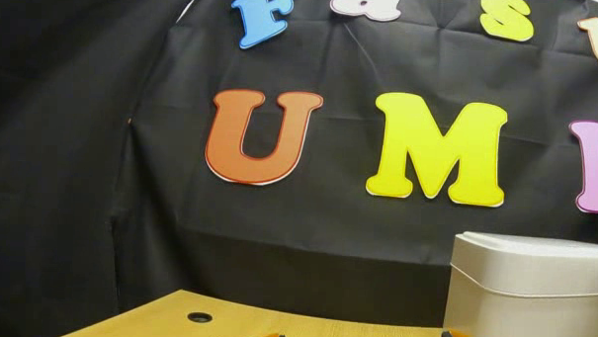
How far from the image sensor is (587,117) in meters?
0.56

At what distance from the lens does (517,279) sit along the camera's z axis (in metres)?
0.18

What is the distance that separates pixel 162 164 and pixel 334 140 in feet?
1.35

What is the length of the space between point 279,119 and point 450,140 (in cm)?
38.4

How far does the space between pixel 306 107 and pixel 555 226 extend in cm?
66.1

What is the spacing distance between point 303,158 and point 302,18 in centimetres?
44.5

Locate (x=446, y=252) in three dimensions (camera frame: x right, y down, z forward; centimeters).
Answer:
(30.2, 19.6, 58.0)

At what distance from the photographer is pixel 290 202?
2.170 ft

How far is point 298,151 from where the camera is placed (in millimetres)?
683

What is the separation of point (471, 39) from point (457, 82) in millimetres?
178

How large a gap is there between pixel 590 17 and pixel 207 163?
1.27m

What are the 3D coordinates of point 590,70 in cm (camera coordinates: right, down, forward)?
(78.9, -36.7, 57.3)

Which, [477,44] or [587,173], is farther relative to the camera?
[477,44]

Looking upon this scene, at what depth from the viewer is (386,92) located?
2.248 feet

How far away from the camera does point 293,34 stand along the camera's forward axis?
75.9 centimetres

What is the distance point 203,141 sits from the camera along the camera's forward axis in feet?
2.38

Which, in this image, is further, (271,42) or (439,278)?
(271,42)

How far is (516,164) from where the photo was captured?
591 mm

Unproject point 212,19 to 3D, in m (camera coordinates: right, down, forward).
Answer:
(-0.276, -0.491, 0.806)

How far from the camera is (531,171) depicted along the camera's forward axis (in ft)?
1.89
